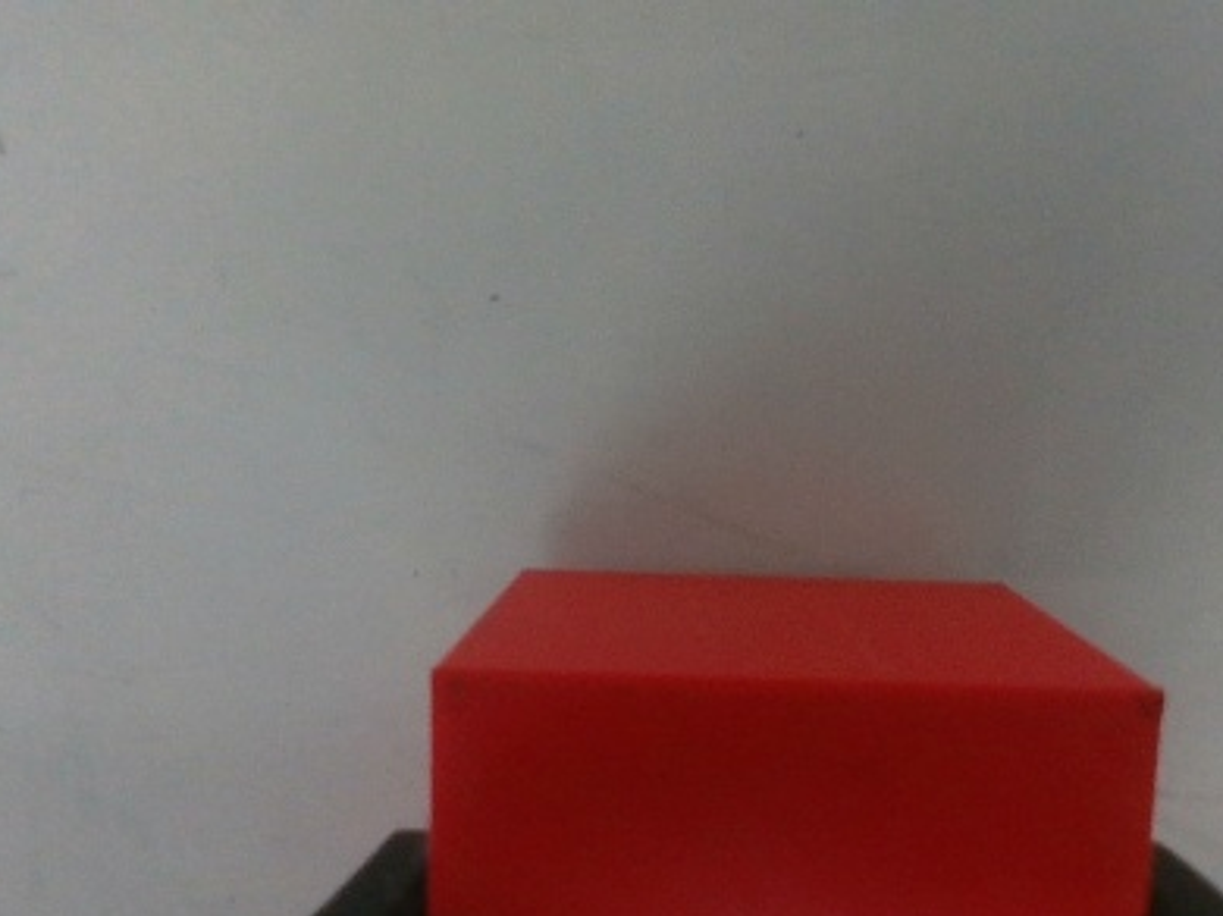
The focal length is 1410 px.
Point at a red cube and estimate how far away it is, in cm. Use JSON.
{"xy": [794, 814], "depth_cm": 9.7}
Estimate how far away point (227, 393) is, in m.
0.141
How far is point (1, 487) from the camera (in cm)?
14.2
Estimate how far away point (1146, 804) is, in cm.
10.0
